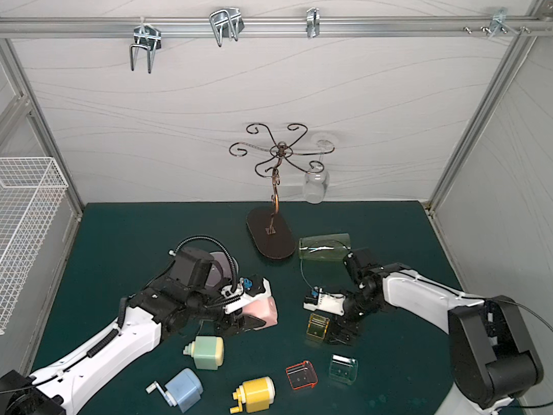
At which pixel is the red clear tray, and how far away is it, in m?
(302, 375), 0.879 m
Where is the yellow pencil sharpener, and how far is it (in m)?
(254, 394), 0.774 m
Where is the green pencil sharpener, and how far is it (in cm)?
(207, 351), 84.0 cm
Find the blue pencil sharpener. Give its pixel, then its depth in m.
(185, 389), 0.784 m
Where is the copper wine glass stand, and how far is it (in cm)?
(270, 228), 114.2 cm
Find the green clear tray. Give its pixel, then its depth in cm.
(343, 368), 89.2 cm
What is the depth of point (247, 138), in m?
0.97
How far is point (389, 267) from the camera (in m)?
0.72
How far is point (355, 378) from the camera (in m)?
0.85
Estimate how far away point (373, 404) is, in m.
0.84
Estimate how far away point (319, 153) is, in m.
0.93
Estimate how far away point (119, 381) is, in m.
0.51
